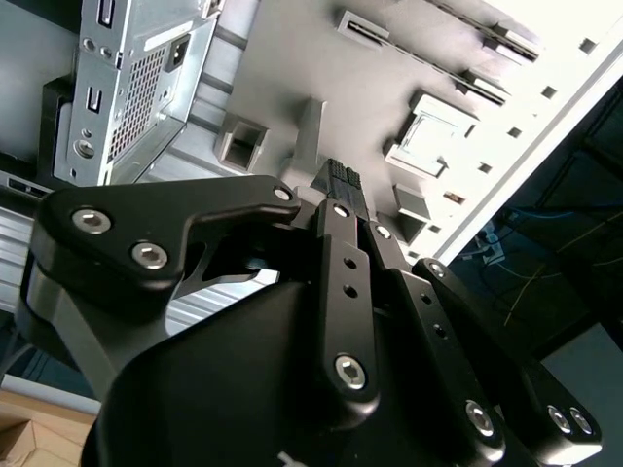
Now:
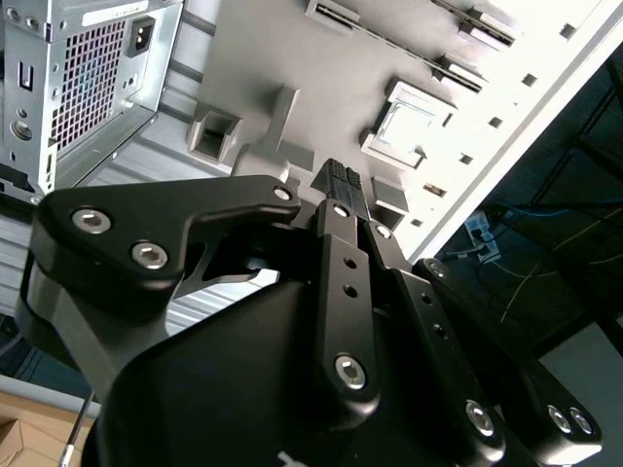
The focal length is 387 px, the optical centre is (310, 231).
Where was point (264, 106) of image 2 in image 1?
[292, 117]
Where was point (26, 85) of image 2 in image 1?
[94, 107]
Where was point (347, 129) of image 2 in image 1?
[371, 140]
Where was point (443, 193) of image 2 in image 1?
[462, 200]
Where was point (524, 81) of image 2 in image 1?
[543, 93]
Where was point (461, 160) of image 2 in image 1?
[480, 168]
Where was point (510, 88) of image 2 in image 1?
[531, 100]
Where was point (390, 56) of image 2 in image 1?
[416, 71]
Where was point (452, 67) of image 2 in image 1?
[477, 82]
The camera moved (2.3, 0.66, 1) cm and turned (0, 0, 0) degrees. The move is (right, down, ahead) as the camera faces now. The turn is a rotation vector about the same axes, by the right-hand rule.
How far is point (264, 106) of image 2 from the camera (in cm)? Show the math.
Match in image 1: (292, 117)
Lens distortion: small
Corrected for the turn = (292, 117) rotated by (0, 0, 0) degrees = (292, 117)
Shift in x = 292 - 264 = 28 px
Pixels from centre = 292 - 310 = -18 px
Depth = (focal length * move right - pixels from centre * move ahead) / shift = (387 * 2.3 - (-18) * 1) / 28 = (890.1 - (-18)) / 28 = 908.1 / 28 = 32.4 cm
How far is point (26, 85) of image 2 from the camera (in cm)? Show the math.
Match in image 1: (94, 107)
Lens distortion: small
Corrected for the turn = (94, 107) rotated by (0, 0, 0) degrees = (94, 107)
Shift in x = 94 - 26 = 68 px
Pixels from centre = 94 - 310 = -216 px
Depth = (focal length * move right - pixels from centre * move ahead) / shift = (387 * 2.3 - (-216) * 1) / 68 = (890.1 - (-216)) / 68 = 1106.1 / 68 = 16.3 cm
